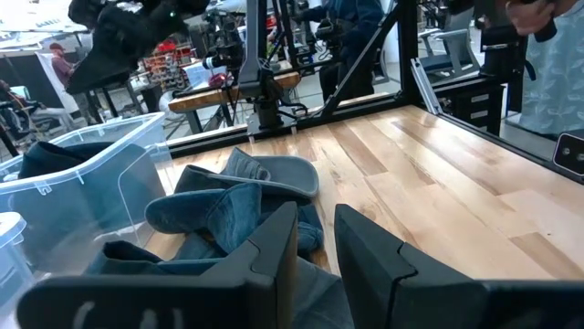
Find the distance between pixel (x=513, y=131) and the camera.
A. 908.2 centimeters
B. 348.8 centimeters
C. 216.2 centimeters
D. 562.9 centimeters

C

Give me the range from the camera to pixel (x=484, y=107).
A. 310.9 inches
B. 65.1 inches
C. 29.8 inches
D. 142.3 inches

C

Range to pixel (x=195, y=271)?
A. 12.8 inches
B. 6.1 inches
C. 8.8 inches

C

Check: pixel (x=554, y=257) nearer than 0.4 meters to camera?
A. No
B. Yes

B

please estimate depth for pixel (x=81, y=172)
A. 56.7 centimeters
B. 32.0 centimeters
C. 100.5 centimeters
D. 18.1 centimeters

B

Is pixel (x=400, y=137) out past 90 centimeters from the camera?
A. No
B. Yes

A

